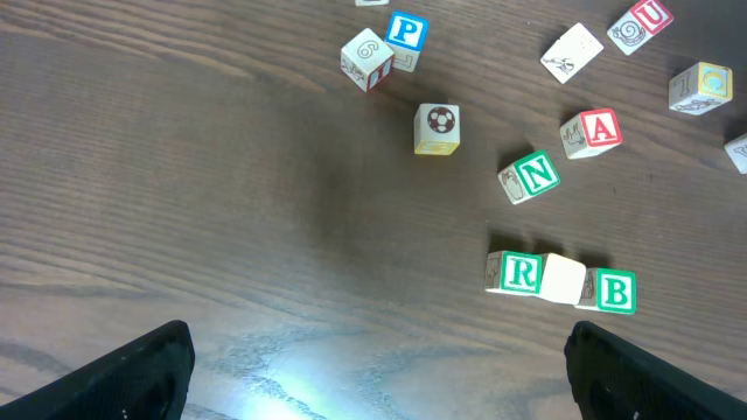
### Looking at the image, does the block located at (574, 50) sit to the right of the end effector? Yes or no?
yes

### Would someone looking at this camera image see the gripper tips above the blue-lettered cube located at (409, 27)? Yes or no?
no

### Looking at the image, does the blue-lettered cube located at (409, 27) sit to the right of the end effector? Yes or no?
yes

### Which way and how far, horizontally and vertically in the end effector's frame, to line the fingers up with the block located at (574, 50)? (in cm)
right by 16.2, up by 5.4

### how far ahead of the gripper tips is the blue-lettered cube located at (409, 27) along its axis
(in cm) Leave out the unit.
25.9

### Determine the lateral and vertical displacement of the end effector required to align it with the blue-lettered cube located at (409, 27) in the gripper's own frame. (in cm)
right by 2.6, up by 7.1

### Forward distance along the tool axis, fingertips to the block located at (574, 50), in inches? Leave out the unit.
10.3

